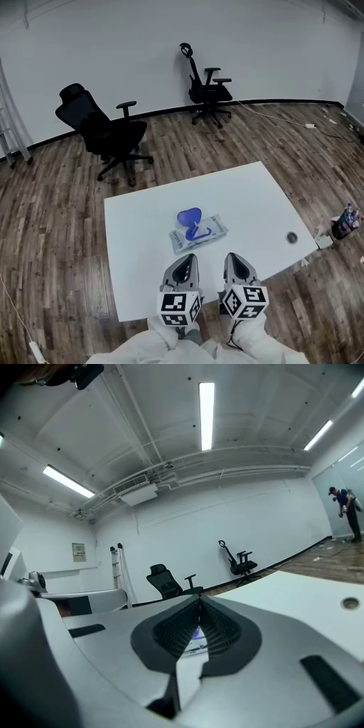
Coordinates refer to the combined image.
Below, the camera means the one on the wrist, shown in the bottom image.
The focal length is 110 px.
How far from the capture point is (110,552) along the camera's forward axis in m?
3.14

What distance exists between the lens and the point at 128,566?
301.3cm

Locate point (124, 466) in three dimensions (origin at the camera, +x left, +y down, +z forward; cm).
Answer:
(145.4, -186.4, 213.6)

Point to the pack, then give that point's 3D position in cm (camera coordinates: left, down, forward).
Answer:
(197, 638), at (-3.3, 25.6, 24.5)

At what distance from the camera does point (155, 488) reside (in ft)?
8.01

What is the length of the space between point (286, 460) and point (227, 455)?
2455mm

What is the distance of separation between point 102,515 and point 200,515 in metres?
3.25

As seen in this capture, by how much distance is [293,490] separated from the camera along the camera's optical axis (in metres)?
2.17

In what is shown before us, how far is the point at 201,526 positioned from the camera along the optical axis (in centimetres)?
268.1

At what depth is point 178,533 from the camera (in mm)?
2784

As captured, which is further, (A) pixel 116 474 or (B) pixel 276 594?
(A) pixel 116 474

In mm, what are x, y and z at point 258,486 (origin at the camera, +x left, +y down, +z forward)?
(-2210, -1790, 2445)

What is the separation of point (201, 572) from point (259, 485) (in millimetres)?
3096

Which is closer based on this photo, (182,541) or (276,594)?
(276,594)

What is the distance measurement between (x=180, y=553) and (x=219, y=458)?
2734 mm

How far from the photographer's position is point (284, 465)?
1.77 m

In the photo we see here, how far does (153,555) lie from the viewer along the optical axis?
2.88 metres
